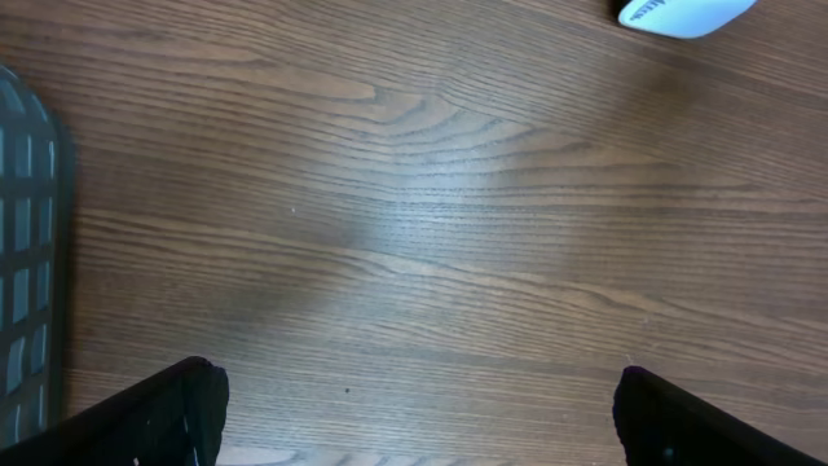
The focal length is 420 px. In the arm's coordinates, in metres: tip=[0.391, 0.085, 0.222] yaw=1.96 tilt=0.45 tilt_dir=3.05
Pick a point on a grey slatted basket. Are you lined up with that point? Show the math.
Grey slatted basket: at (35, 141)
Where the gripper would land: (347, 258)
Gap right in the image ≈ -0.168 m
Gap up in the image ≈ 0.072 m
Image right, in the arm's axes = (cos(yaw), sin(yaw)) = (cos(1.96), sin(1.96)) = (-0.379, 0.925)
Image up, in the arm's axes = (-sin(yaw), cos(yaw)) = (-0.925, -0.379)
Move = gap right · image right + gap up · image up = -0.168 · (-0.379, 0.925) + 0.072 · (-0.925, -0.379) = (-0.003, -0.183) m
Goal = tip + move = (0.391, 0.085) + (-0.003, -0.183) = (0.388, -0.098) m
Length of the move = √((-0.003)² + (-0.183)²) = 0.183 m
Lined up (within 0.02 m)? 0.183 ≥ 0.02, so no
